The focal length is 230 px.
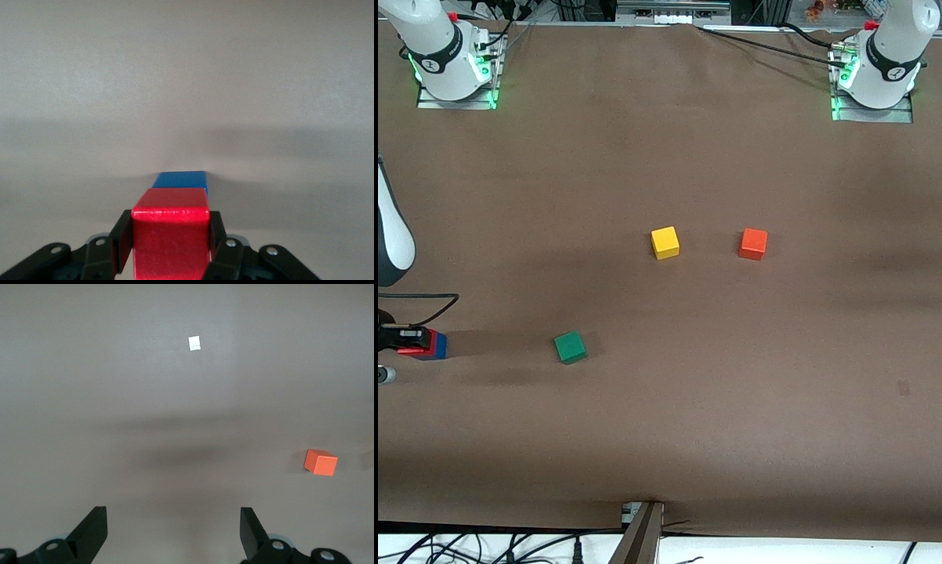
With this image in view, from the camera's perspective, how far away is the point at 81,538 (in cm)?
11.4

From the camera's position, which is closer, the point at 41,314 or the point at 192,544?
the point at 41,314

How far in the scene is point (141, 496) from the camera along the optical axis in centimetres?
60.4

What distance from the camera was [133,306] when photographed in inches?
19.52

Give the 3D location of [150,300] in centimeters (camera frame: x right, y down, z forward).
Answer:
(-8.6, -27.8, 49.4)

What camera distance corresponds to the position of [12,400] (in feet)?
1.762

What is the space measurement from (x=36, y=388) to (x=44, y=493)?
0.914 feet

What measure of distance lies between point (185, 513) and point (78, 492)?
0.950 feet

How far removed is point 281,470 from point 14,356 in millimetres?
706

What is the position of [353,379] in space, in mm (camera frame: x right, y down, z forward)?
(401, -113, 545)

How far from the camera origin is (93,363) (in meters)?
0.522

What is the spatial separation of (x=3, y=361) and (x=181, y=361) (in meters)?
0.409

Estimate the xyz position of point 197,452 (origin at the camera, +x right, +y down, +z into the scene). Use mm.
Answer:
(23, 67, 579)

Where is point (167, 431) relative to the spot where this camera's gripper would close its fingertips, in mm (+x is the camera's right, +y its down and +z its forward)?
(-43, -50, 400)

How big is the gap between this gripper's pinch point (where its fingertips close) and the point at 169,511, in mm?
485

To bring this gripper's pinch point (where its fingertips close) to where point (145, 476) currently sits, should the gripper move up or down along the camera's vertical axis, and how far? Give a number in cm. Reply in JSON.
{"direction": "down", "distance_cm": 6.8}

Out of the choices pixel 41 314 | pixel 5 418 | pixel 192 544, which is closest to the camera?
pixel 41 314

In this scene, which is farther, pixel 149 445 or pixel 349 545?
pixel 349 545

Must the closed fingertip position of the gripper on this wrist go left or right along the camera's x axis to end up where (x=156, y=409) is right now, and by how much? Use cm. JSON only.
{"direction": "left", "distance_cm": 6.9}

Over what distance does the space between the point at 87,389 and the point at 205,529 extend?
486 mm

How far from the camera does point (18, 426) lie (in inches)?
21.73

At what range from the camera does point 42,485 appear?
23.24 inches

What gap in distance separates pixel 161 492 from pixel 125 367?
332 mm

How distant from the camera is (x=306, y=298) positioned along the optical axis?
500 millimetres

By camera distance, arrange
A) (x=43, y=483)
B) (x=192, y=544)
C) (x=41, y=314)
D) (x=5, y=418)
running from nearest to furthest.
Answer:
(x=41, y=314)
(x=5, y=418)
(x=43, y=483)
(x=192, y=544)

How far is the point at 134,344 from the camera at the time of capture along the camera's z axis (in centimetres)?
51.5
